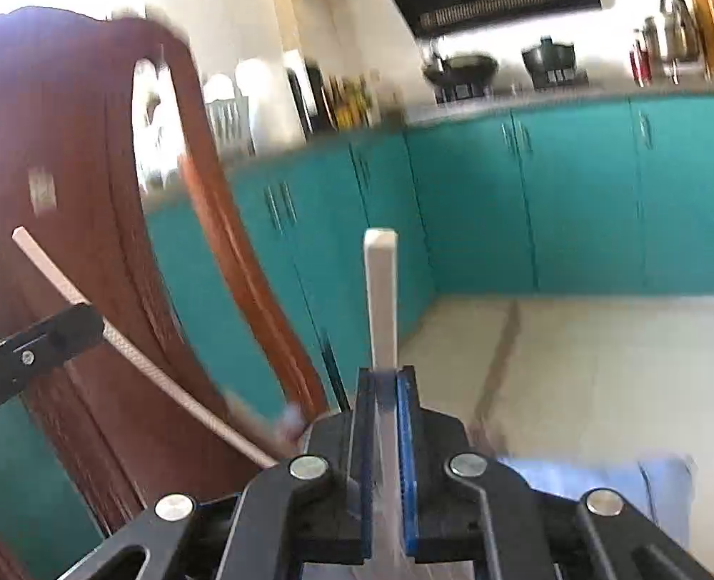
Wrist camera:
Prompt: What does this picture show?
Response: It shows a black gripper holding a pale stick in a kitchen with teal cabinets and a brown wooden chair.

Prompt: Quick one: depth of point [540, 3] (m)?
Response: 1.45

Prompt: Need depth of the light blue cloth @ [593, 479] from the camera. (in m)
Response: 0.36

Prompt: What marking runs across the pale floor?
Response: A brownish stripe

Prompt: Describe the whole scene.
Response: A black gripper is holding a pale, upright stick in a kitchen. A reddish-brown wooden chair stands on the left, and teal cabinets line the walls under a counter with bottles and cookware. The floor is pale, and something light blue is at the lower right.

